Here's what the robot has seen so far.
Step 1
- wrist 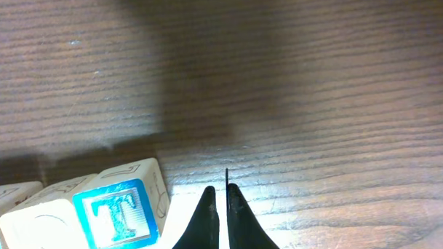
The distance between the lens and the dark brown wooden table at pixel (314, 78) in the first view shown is 12 cm.
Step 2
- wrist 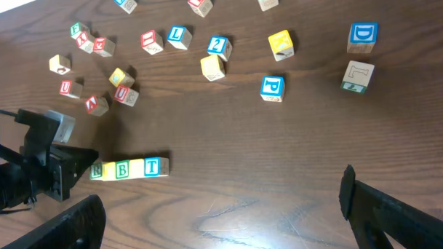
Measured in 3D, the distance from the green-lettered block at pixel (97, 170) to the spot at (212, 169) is 22 cm.
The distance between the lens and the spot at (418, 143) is 30 cm.
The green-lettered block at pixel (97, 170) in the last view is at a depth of 42 cm.
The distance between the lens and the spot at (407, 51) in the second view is 32 cm.
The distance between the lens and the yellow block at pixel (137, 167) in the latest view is 39 cm.
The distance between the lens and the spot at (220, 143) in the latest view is 39 cm.
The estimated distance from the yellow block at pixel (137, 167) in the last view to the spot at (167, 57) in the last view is 22 cm.
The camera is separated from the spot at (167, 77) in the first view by 12 cm.
